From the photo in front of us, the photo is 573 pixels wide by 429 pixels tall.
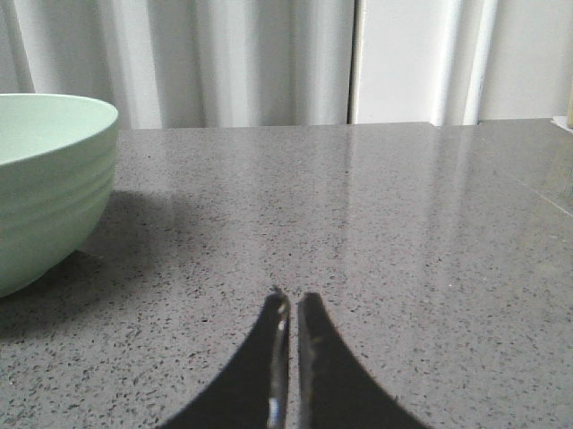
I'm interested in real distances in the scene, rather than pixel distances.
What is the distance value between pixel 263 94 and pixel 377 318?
17.44 inches

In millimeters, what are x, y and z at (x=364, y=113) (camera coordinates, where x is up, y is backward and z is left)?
(134, -635, -108)

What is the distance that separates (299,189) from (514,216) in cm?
18.5

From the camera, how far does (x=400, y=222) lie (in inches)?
13.86

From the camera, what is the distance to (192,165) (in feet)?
1.567

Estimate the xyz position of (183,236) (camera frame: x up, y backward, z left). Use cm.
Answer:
(-2.4, -33.3, 8.1)

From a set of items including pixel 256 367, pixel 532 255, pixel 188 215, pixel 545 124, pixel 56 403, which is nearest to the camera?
pixel 256 367

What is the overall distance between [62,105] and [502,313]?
32.8 centimetres

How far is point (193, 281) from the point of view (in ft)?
0.913

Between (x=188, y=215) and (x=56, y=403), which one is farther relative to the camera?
(x=188, y=215)

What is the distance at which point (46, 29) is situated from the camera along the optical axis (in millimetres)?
562

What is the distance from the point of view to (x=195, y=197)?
0.399 metres

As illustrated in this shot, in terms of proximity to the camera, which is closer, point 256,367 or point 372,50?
point 256,367

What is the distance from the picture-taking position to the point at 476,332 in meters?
0.236

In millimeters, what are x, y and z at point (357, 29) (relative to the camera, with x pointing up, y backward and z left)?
(239, -596, -92)

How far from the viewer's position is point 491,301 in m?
0.260

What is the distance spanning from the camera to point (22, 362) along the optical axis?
0.708ft

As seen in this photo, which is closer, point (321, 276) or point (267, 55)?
point (321, 276)

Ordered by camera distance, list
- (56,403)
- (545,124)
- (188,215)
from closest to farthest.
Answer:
(56,403) → (188,215) → (545,124)

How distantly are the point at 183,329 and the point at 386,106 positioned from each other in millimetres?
488

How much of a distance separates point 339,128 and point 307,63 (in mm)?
101

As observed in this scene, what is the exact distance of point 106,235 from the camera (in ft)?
1.095

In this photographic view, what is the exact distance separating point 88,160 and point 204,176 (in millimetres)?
219
